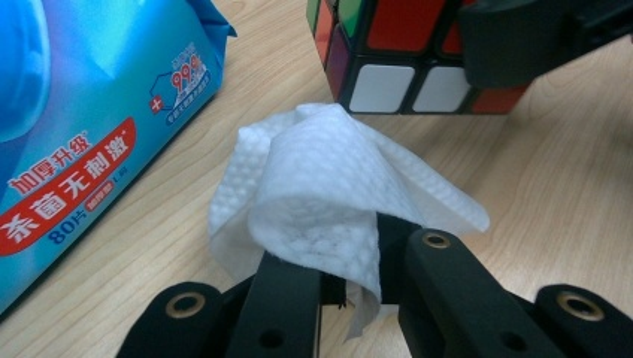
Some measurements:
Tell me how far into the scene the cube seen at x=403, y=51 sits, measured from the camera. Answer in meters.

0.075

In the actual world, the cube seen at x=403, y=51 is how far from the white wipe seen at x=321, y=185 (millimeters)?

37

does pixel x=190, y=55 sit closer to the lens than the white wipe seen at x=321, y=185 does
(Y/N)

N

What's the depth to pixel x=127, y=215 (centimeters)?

13.9

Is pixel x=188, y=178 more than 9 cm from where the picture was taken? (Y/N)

Y

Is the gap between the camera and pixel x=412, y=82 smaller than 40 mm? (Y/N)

N

